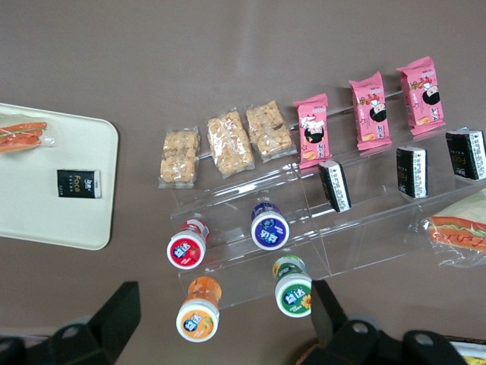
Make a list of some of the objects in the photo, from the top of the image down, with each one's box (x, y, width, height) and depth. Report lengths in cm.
- pink snack package: [397, 56, 48, 79], 48.6 cm
- pink snack package: [349, 71, 43, 80], 49.2 cm
- clear plastic tray: [172, 93, 314, 215], 59.9 cm
- pink snack package: [293, 94, 38, 76], 49.5 cm
- wrapped peanut snack bar: [246, 100, 51, 63], 52.2 cm
- white tray: [0, 103, 118, 147], 59.1 cm
- wrapped peanut snack bar: [207, 110, 47, 69], 53.2 cm
- wrapped peanut snack bar: [159, 127, 41, 62], 53.5 cm
- black small box: [446, 129, 40, 50], 43.6 cm
- black small box: [396, 146, 32, 52], 43.3 cm
- black small box: [318, 160, 34, 52], 43.8 cm
- black small box: [57, 170, 44, 28], 55.4 cm
- wrapped sandwich: [428, 189, 58, 64], 39.0 cm
- blue labeled bottle: [251, 198, 38, 53], 42.4 cm
- orange labeled bottle: [176, 277, 46, 65], 37.6 cm

